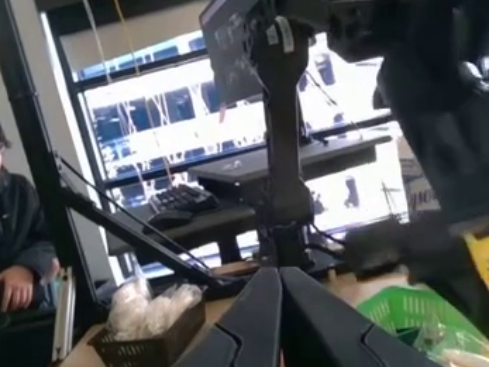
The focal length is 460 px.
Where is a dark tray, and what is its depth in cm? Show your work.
Pixel: (140, 357)
Edges: (102, 359), (196, 332)
Size in pixels = sqrt((196 - 102)**2 + (359 - 332)**2) = 98 px
Physical size ~ 12.5 cm
Distance from the camera = focal length * physical size / size in pixels = 460 * 12.5 / 98 = 58.7 cm
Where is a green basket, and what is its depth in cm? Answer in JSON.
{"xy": [403, 308], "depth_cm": 50.5}
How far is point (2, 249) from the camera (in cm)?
144.3
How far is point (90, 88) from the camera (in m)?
3.410
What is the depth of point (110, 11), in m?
3.160
